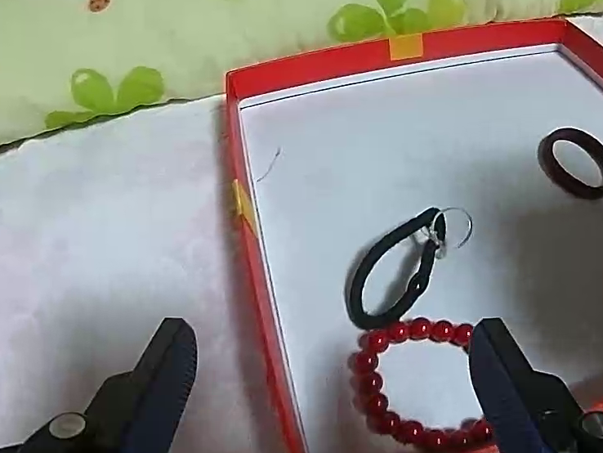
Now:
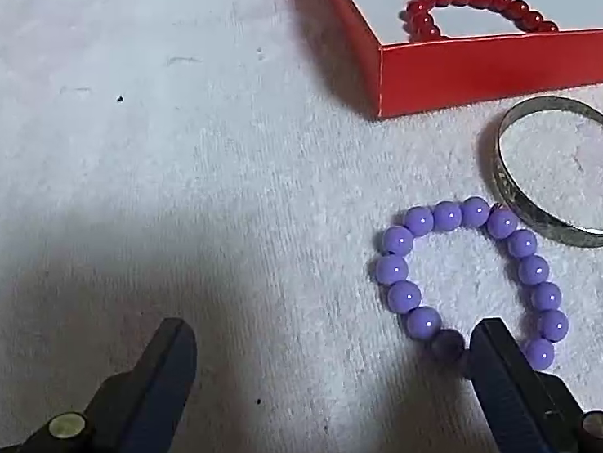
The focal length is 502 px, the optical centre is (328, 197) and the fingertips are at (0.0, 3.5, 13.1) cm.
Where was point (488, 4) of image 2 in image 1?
[449, 338]
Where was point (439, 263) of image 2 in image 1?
out of view
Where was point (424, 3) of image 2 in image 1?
[374, 352]
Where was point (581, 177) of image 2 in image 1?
out of view
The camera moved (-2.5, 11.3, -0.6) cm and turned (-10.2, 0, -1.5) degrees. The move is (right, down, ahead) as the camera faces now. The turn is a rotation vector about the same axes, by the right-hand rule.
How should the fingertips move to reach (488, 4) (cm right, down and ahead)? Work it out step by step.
Same point in image 1: (449, 338)
Lens distortion: too large to triangulate
Depth ≈ 21.0 cm
Right of the camera ≈ 7.3 cm
Down from the camera ≈ -8.9 cm
Offset = (right, down, depth) - fingertips = (7.3, -8.9, 21.0) - (0.0, 3.5, 13.1) = (7.3, -12.4, 7.9) cm
Would the fingertips close on that exact spot? no
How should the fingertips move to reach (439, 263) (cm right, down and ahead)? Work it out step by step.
Same point in image 1: out of view, so can't triangulate
Depth ≈ 15.1 cm
Right of the camera = (x - centre x) × depth / focal length = (439 - 328) × 15.1 / 502 = 3.3 cm
Down from the camera = (y - centre y) × depth / focal length = (263 - 197) × 15.1 / 502 = 2.0 cm
Offset = (right, down, depth) - fingertips = (3.3, 2.0, 15.1) - (0.0, 3.5, 13.1) = (3.3, -1.5, 2.0) cm
Would the fingertips close on that exact spot? no
